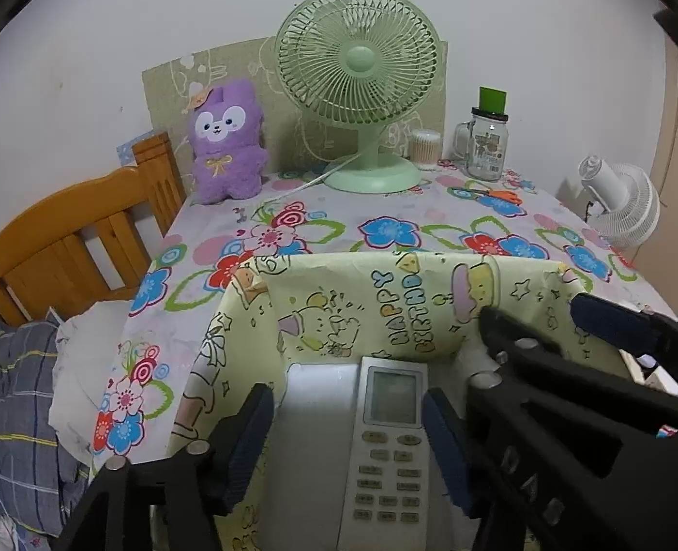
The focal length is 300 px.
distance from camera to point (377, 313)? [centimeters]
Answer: 16.8 centimeters from the camera.
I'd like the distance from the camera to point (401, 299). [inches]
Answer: Maybe 6.4 inches.
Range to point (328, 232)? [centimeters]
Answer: About 36.8 centimeters.
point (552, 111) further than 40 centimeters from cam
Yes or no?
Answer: yes
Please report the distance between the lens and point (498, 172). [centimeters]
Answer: The camera is 49.8 centimeters from point (498, 172).
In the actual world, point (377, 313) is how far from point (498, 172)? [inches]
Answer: It's about 19.4 inches.
